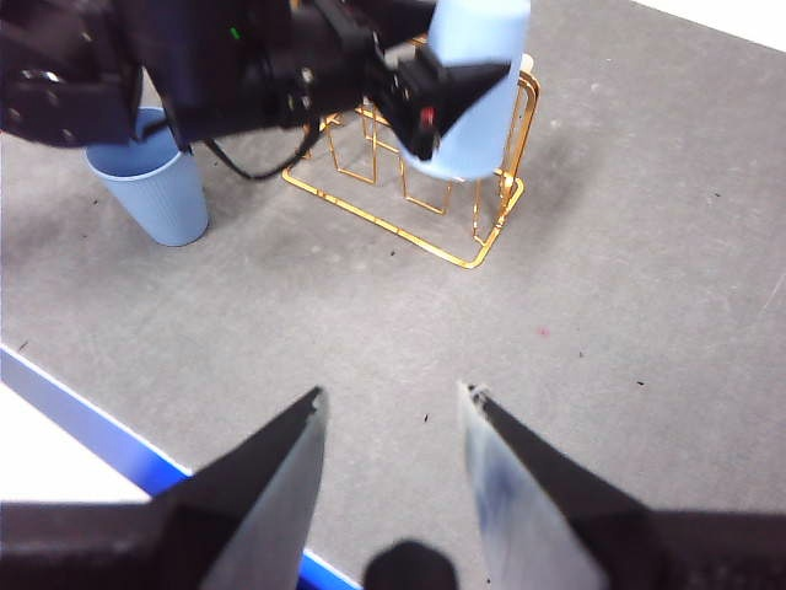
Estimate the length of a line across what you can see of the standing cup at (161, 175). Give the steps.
True span ≈ 7.3 cm
Opposite edges: (125, 208), (190, 150)
Span in the image = √((190 − 125)² + (208 − 150)²) = 87 px
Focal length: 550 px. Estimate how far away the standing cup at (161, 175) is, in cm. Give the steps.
Distance from the camera = focal length × true span / span in the image = 550 × 7.3 / 87 = 46.1 cm
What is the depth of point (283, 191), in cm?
55.8
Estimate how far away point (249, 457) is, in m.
0.09
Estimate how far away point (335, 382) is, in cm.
45.9
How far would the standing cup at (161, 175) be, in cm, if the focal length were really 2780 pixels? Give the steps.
Distance from the camera = focal length × true span / span in the image = 2780 × 7.3 / 87 = 233.3 cm
